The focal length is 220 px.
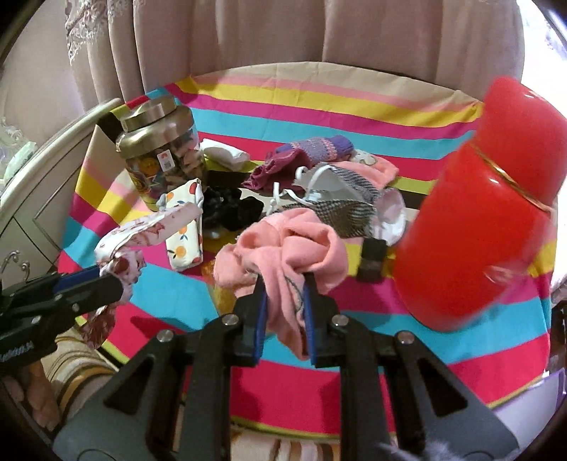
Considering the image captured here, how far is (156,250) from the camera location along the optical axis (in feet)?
0.887

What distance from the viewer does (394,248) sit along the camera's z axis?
9.61 inches

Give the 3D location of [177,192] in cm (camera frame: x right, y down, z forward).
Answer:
(-14.7, -3.9, 26.9)

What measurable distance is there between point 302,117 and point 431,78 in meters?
0.359

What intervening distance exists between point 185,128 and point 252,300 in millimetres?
290

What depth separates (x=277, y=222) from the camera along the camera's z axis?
0.140m

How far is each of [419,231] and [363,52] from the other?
0.447m

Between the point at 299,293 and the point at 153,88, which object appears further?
the point at 153,88

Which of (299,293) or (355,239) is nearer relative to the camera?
(299,293)

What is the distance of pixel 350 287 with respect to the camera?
0.721 ft

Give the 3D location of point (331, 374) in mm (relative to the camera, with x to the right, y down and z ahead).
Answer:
(41, 139, 160)

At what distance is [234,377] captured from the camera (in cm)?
16.2

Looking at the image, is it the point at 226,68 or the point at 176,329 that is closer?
the point at 176,329

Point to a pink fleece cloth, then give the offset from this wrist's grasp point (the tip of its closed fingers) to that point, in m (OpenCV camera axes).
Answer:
[283, 244], offset (-0.003, -0.024, -0.008)

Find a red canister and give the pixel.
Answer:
[488, 220]

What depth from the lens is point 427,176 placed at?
345 mm

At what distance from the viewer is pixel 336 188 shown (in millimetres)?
225

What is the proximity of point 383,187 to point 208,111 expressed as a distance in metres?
0.436

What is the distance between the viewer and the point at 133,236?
0.120 m
